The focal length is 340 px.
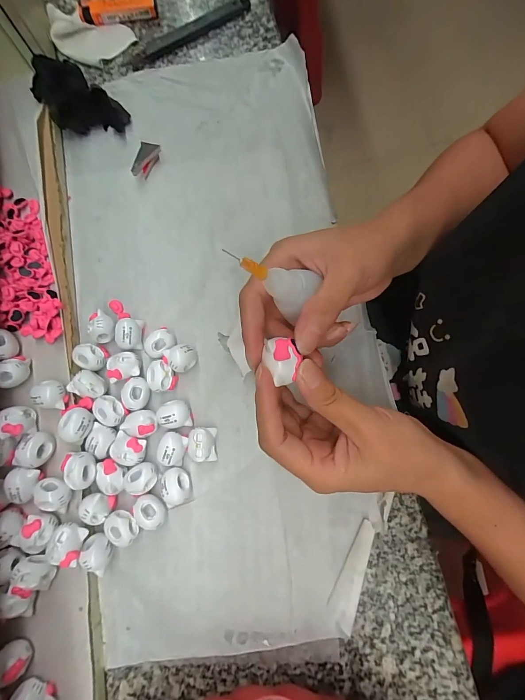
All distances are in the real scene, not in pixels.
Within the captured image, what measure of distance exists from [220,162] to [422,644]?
0.418 meters

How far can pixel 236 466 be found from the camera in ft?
0.846

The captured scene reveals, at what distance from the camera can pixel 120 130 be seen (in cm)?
32.9

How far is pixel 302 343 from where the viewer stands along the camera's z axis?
0.176 m

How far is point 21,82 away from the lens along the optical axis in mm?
315

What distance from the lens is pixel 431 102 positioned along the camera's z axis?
4.091 feet

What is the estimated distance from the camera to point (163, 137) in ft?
1.068

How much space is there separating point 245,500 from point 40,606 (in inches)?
6.13

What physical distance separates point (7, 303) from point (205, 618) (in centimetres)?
28.0

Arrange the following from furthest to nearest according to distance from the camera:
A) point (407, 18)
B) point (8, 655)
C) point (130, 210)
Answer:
point (407, 18)
point (130, 210)
point (8, 655)

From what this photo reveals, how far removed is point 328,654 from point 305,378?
206 mm

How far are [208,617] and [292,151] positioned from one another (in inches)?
15.41

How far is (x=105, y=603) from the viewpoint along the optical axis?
24.7 cm

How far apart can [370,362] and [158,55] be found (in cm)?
37.1

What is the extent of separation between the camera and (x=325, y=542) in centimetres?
24.4

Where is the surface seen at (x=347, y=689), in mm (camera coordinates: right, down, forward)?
(58, 231, 230)

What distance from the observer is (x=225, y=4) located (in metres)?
0.351

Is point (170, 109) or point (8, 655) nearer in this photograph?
point (8, 655)

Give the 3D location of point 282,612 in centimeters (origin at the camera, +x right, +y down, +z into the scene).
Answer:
(1.4, 18.3, 23.5)

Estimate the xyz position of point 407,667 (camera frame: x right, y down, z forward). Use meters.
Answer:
(0.100, 0.218, 0.232)

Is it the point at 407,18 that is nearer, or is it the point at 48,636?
the point at 48,636

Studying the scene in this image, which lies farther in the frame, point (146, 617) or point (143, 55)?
point (143, 55)

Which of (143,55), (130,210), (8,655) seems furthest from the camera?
(143,55)
